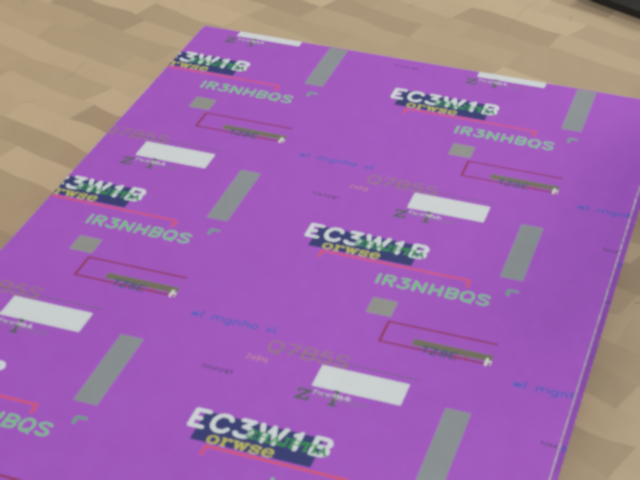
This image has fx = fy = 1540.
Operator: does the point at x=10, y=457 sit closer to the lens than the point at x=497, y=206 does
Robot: Yes.
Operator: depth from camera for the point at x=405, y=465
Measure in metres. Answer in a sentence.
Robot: The distance from the camera to the point at x=405, y=465 comes out to 0.327 meters.
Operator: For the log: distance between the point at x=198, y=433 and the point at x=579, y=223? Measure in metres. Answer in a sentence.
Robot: Measured point to point, the point at x=198, y=433 and the point at x=579, y=223 are 0.127 meters apart.
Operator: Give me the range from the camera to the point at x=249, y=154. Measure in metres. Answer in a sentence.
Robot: The point at x=249, y=154 lies at roughly 0.432 meters from the camera.
